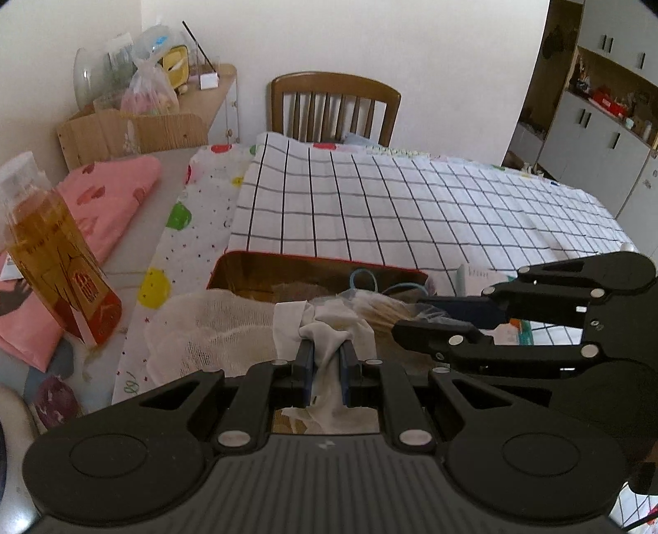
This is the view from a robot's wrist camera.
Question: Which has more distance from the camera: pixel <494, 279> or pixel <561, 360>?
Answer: pixel <494, 279>

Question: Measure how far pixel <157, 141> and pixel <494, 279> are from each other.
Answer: 0.612 m

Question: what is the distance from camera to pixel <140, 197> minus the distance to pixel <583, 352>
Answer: 0.294 m

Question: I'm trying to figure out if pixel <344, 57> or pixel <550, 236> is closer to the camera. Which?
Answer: pixel <550, 236>

